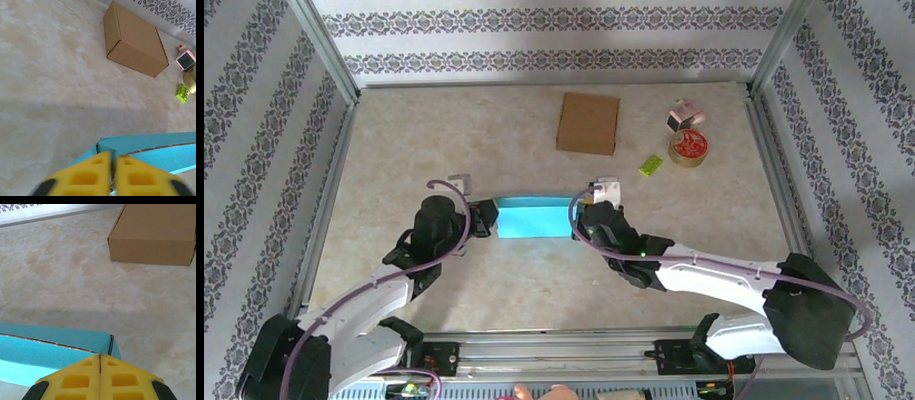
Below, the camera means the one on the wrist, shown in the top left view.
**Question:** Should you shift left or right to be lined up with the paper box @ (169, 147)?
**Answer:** right

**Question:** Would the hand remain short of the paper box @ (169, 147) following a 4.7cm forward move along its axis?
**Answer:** Nope

